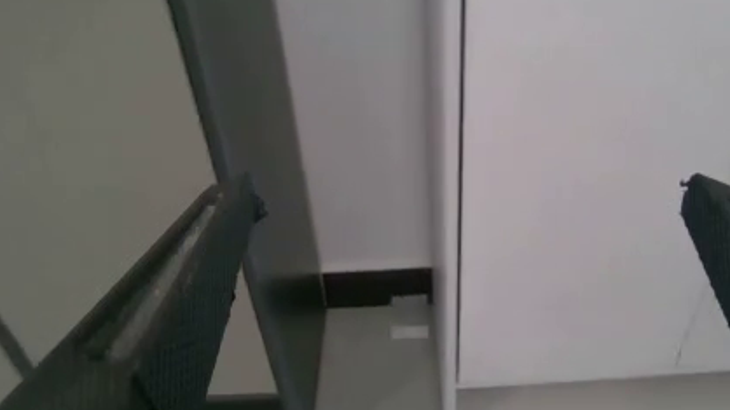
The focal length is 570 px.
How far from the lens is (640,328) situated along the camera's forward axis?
64.8 cm

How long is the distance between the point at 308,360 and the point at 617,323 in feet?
1.397

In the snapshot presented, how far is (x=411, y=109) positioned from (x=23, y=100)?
48.2cm

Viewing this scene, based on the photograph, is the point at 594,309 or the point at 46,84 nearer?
the point at 46,84

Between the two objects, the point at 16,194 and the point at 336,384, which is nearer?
the point at 16,194

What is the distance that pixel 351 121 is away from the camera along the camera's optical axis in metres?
0.838

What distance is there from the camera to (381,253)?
983 millimetres

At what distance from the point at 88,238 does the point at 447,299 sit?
36.0cm

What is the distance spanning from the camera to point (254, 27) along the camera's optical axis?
2.036ft

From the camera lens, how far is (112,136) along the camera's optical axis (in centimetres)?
49.6

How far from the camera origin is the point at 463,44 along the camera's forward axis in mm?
448

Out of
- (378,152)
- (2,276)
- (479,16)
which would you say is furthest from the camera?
(378,152)

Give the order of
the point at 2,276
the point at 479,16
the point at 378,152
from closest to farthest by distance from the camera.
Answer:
the point at 479,16, the point at 2,276, the point at 378,152

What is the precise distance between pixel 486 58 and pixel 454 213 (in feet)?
0.520

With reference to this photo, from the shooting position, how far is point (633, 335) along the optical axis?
65.4 centimetres

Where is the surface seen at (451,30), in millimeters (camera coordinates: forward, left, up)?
(441, -68, 136)

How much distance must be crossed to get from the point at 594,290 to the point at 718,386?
0.375 meters

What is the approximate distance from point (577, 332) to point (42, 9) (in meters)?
0.599

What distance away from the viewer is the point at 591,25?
0.436 m

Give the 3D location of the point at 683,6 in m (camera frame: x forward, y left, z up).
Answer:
(0.426, -0.251, 0.157)

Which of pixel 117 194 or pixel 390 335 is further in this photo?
pixel 390 335

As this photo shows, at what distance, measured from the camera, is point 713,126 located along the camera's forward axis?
0.487m

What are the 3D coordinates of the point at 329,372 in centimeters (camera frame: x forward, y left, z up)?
(90.9, 5.5, -26.5)
